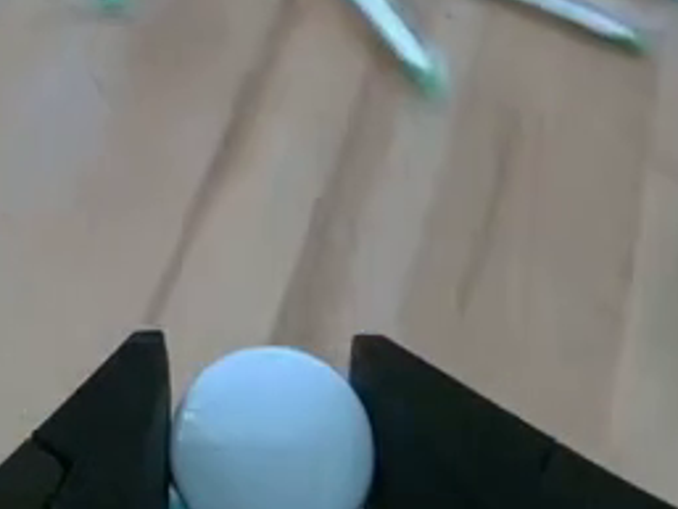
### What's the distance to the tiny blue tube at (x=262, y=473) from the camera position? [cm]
9.2 centimeters

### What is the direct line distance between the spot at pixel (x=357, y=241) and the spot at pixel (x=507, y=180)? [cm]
8.1 centimeters

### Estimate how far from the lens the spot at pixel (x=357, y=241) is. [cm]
36.3 centimeters

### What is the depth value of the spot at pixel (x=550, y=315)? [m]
0.381 meters

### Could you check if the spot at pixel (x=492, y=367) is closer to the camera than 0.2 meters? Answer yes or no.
No

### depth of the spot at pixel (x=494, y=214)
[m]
0.390 meters

